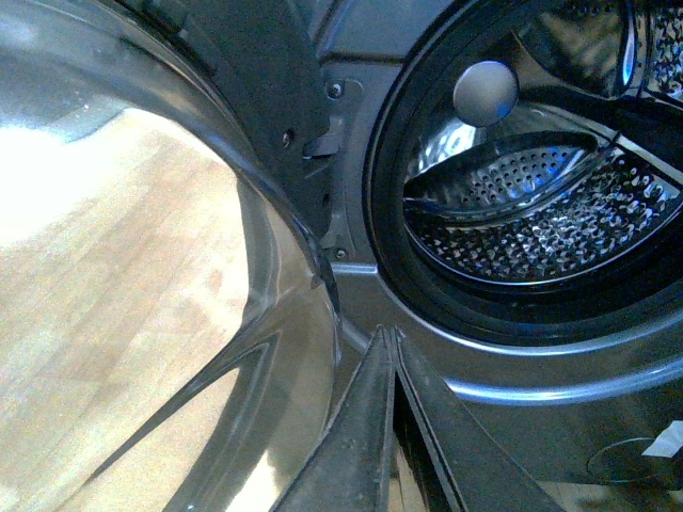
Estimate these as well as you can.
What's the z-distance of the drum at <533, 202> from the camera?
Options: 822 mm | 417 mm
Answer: 822 mm
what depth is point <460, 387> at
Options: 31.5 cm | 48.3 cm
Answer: 48.3 cm
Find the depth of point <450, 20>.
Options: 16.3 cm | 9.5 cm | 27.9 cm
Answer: 27.9 cm
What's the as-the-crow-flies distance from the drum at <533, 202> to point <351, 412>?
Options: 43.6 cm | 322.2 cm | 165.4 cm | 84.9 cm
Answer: 84.9 cm
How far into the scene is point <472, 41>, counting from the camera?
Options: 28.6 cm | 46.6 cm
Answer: 28.6 cm
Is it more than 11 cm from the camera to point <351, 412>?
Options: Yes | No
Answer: No
